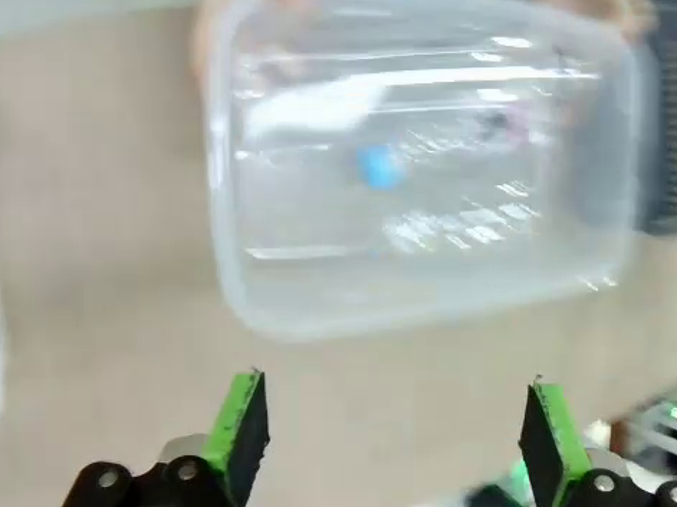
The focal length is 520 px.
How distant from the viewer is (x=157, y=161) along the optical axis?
1.484 feet

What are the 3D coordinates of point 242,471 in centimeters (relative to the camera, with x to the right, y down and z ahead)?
(-2.3, 5.1, 11.5)

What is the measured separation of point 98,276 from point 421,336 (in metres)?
0.342

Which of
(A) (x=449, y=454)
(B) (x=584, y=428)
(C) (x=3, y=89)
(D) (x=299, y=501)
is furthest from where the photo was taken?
(B) (x=584, y=428)

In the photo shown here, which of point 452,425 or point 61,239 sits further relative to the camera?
point 452,425

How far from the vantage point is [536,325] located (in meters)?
0.620

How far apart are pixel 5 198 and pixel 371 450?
18.24 inches

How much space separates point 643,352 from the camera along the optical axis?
2.329 ft

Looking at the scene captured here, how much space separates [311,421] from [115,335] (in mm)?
220

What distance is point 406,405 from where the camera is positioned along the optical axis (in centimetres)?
56.8

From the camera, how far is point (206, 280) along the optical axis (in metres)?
0.479

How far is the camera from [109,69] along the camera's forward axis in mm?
427

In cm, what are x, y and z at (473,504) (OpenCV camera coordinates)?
(22.5, 42.6, 79.2)

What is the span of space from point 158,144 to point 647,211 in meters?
0.569

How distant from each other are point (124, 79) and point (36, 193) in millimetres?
130

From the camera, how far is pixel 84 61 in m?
0.418

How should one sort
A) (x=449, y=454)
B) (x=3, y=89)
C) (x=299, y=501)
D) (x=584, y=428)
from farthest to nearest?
(x=584, y=428), (x=449, y=454), (x=299, y=501), (x=3, y=89)

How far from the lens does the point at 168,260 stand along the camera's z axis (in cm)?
46.5

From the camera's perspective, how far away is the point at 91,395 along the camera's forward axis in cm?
45.2

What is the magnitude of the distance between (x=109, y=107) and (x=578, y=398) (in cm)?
68.7

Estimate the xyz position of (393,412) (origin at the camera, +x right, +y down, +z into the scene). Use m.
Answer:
(0.060, 0.179, 0.564)

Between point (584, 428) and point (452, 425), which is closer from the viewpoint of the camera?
point (452, 425)

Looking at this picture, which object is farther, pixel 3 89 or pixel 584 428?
pixel 584 428
